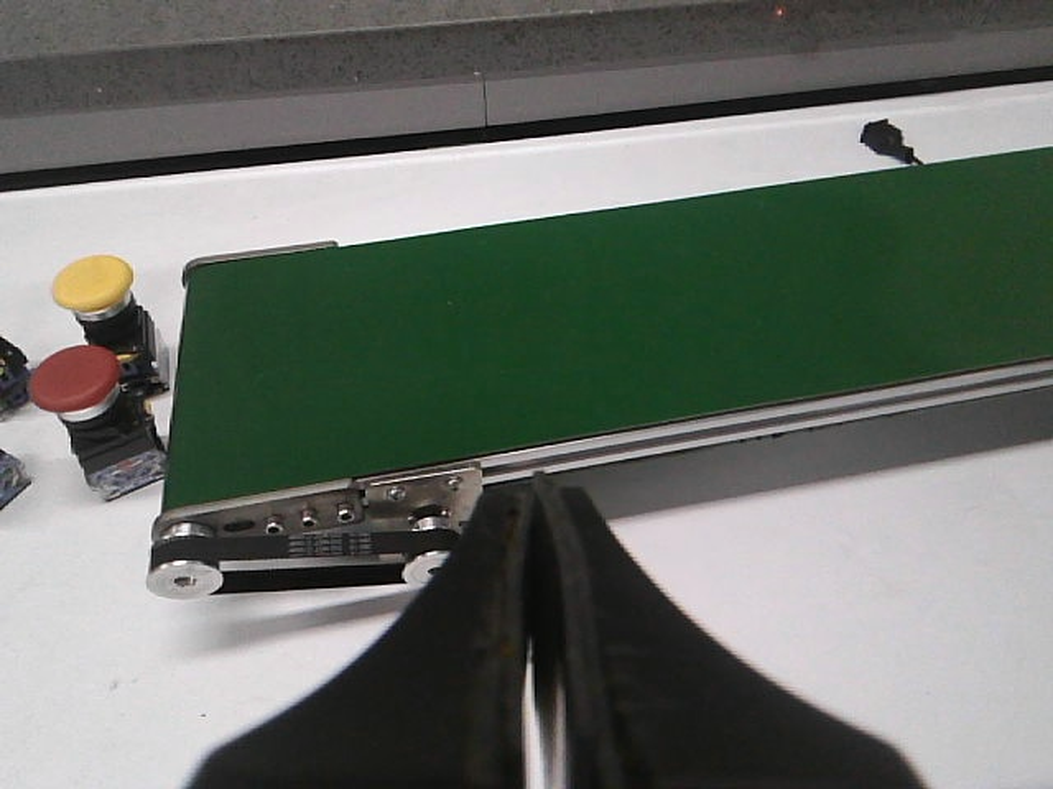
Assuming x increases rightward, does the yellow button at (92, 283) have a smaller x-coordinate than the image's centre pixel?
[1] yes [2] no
[1]
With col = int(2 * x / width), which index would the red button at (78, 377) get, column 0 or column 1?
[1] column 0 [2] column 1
[1]
